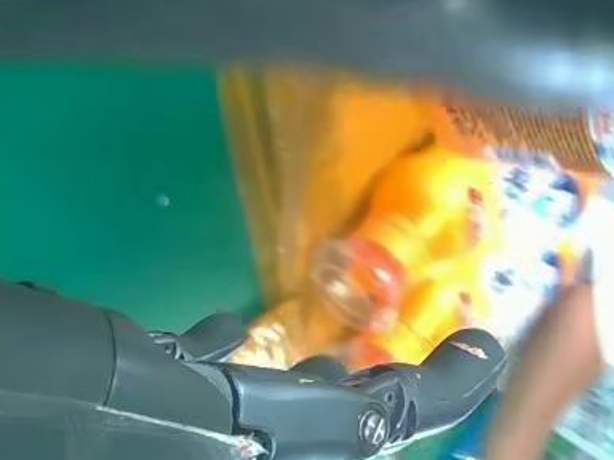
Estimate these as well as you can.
Operator: So how far away from us is the spot at x=298, y=321 in this picture in mm? Number only.
Robot: 484
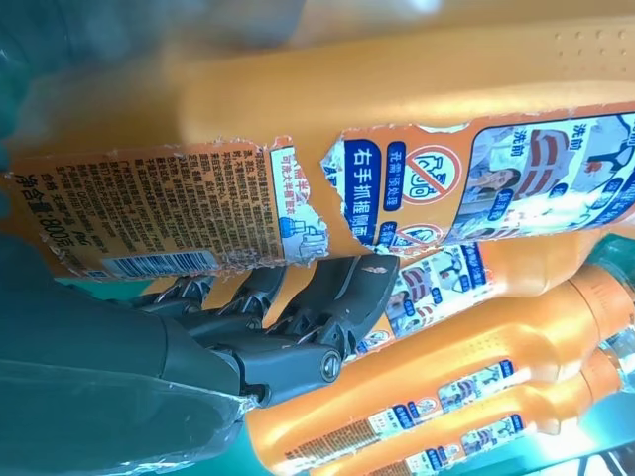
Operator: So how far away from us is the spot at x=372, y=363 in this picture in mm? Number only.
Robot: 279
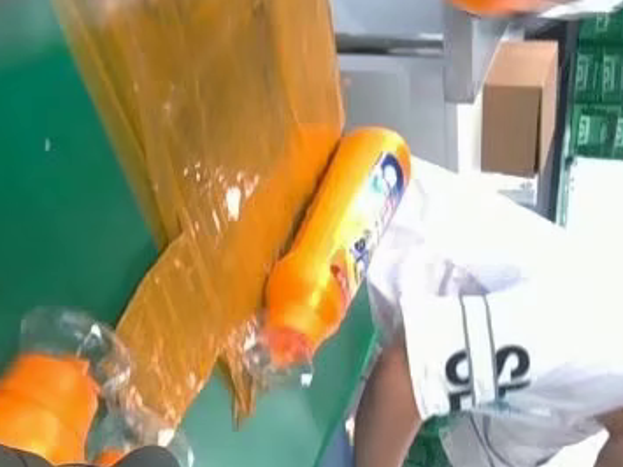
Operator: So how far away from us is the spot at x=360, y=409 in this picture in mm? Number only.
Robot: 1002
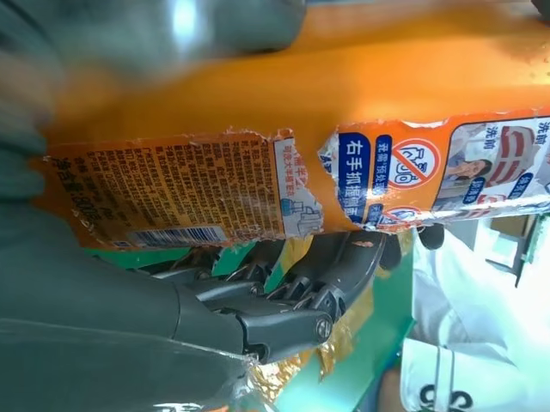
Operator: So how far away from us is the spot at x=418, y=81 in this picture in mm? Number only.
Robot: 89
